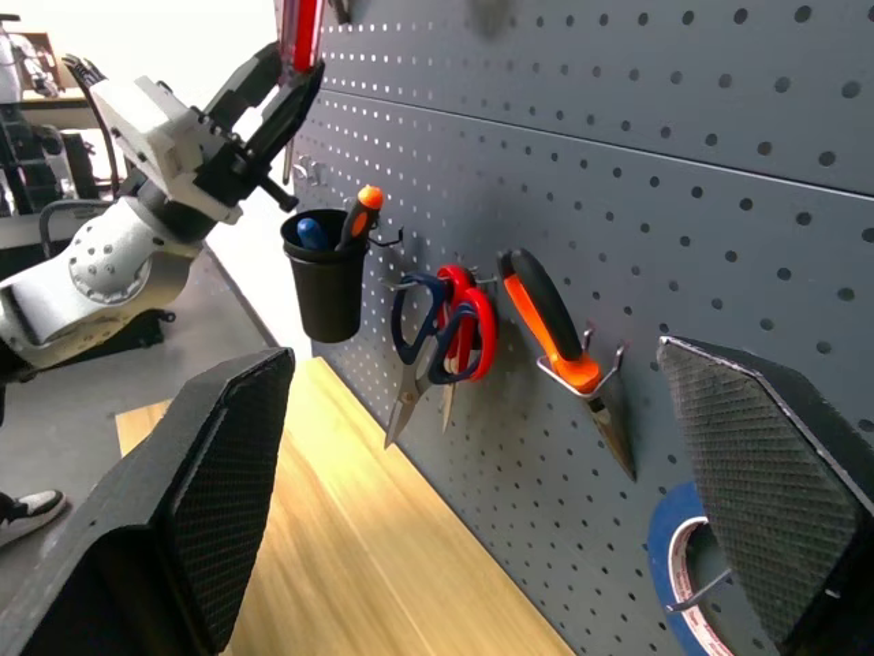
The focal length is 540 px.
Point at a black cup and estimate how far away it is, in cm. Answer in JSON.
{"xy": [329, 276], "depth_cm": 45.8}
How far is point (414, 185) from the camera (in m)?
0.47
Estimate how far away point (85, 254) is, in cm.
34.5
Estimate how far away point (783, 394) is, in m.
0.07
